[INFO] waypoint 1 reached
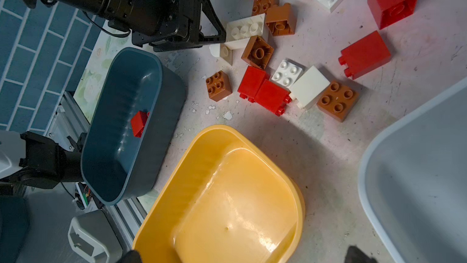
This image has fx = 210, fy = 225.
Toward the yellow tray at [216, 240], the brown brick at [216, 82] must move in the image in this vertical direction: down.
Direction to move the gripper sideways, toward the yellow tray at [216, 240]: left.
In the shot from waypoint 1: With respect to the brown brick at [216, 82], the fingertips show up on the right side of the frame.
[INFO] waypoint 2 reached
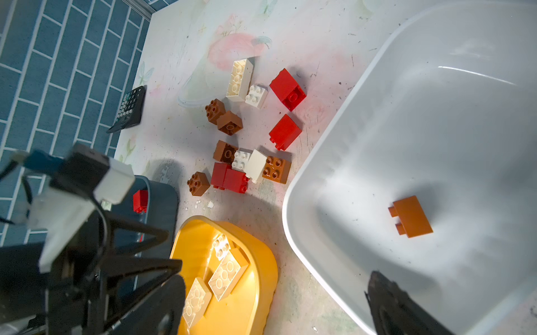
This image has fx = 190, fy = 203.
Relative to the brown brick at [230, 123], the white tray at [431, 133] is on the right in the image.
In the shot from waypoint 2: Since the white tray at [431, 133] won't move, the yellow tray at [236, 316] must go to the right in the image to meet it.
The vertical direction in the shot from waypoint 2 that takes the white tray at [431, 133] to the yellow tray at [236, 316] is down.
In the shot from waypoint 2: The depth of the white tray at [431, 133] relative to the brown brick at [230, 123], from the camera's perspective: closer.
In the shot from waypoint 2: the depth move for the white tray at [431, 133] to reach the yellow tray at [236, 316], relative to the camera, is farther
